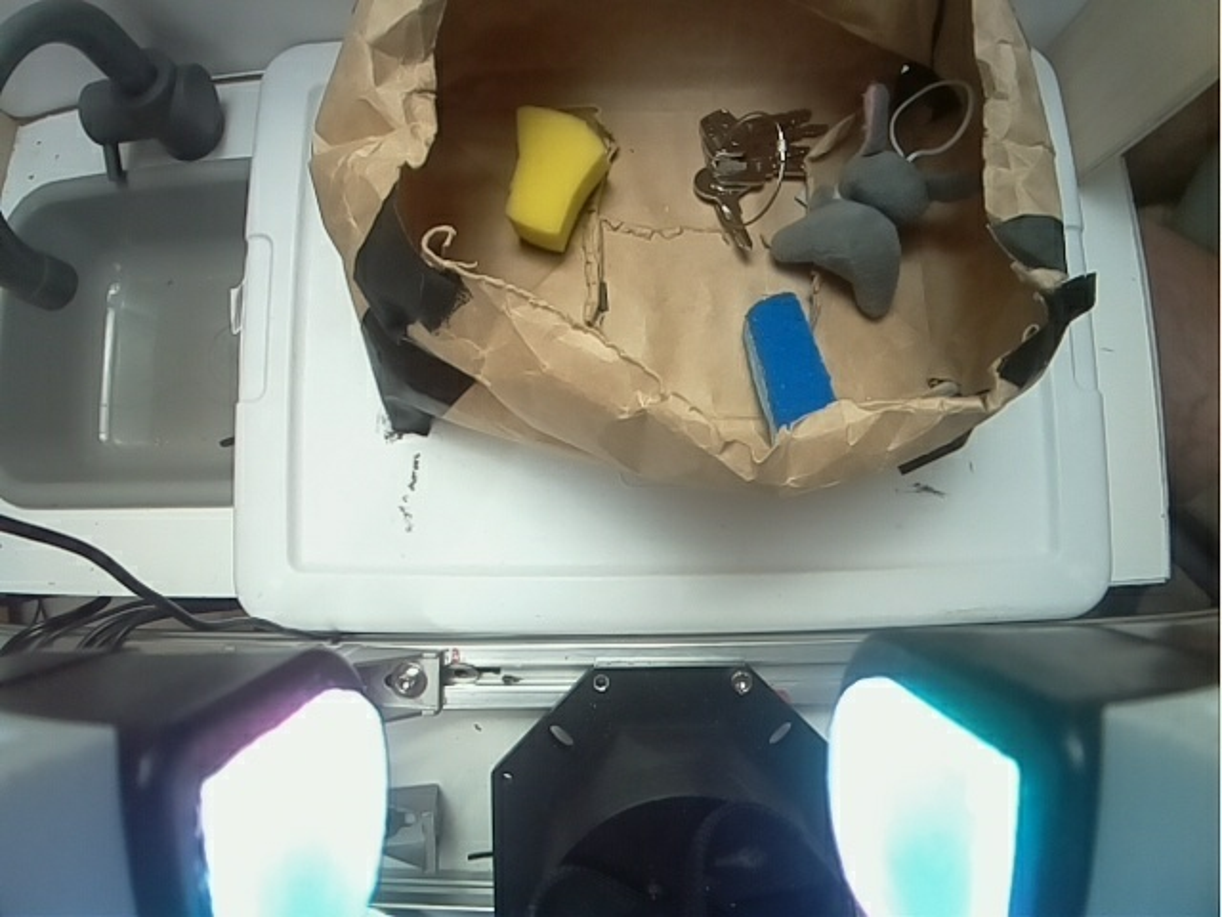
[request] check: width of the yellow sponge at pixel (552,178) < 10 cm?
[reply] yep
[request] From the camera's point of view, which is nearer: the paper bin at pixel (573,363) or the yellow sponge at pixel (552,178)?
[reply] paper bin
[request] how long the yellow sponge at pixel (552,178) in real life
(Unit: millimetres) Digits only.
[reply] 61
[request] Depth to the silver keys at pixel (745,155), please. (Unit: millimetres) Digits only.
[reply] 299
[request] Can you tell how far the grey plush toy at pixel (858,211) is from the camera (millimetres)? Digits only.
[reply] 264
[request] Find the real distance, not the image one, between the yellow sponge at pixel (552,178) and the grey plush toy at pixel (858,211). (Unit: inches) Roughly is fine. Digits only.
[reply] 5
